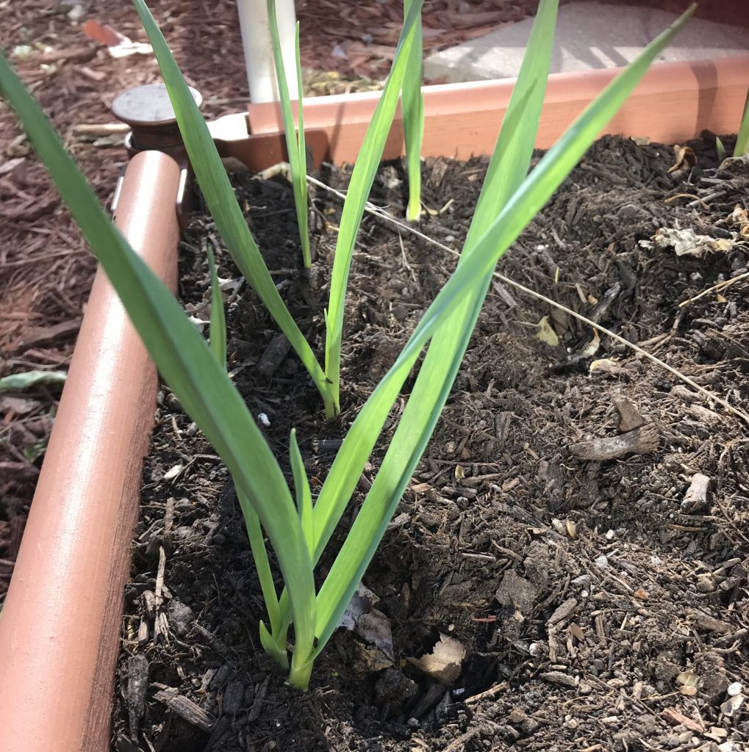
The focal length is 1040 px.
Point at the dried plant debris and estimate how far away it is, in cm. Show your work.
Pixel: (442, 660)
Endpoints: (425, 673), (464, 646)
Apparent size = √((464 − 425)² + (673 − 646)²) = 47 px
Real size ≈ 2.8 cm
Distance = focal length × real size / apparent size = 1040 × 2.8 / 47 = 62.0 cm
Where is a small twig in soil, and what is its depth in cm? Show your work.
Pixel: (618, 445)
Endpoints: (572, 454), (658, 437)
Apparent size = √((658 − 572)² + (454 − 437)²) = 88 px
Real size ≈ 5.7 cm
Distance = focal length × real size / apparent size = 1040 × 5.7 / 88 = 67.4 cm
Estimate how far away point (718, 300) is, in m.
0.780
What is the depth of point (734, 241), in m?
0.810
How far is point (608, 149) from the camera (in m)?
0.898
